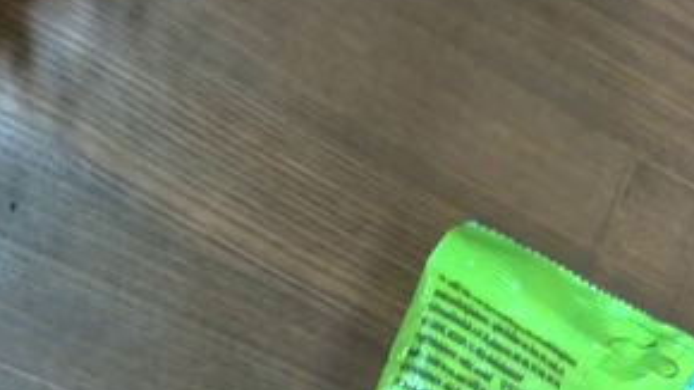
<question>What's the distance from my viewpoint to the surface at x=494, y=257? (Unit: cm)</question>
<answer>about 23 centimetres</answer>
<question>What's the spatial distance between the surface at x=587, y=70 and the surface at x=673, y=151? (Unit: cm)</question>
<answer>about 4 centimetres</answer>
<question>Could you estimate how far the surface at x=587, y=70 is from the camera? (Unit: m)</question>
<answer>about 0.28 metres</answer>
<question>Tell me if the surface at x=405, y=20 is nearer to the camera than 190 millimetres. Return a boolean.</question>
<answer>false</answer>
